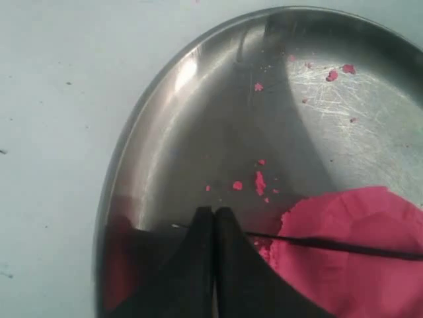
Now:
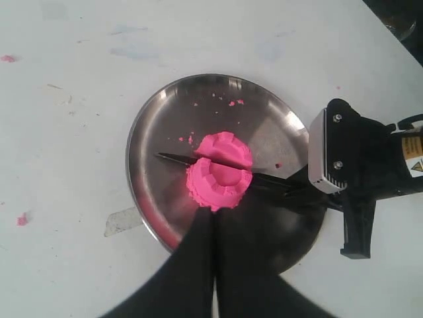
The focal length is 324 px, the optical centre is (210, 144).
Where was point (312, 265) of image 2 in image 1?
out of view
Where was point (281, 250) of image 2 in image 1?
out of view
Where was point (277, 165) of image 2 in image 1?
out of view
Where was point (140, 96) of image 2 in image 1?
[124, 79]
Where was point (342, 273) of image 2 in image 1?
out of view
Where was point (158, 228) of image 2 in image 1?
out of view
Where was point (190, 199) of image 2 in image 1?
out of view
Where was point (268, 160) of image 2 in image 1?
out of view
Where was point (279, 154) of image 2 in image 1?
out of view
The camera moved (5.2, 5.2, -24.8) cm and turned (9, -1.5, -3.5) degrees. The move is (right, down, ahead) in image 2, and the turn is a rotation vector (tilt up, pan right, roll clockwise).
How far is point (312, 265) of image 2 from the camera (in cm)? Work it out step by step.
Match in image 1: out of view, so can't triangulate
Depth ≈ 38.5 cm
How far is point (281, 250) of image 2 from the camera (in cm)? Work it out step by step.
Match in image 1: out of view, so can't triangulate
Depth ≈ 37.7 cm
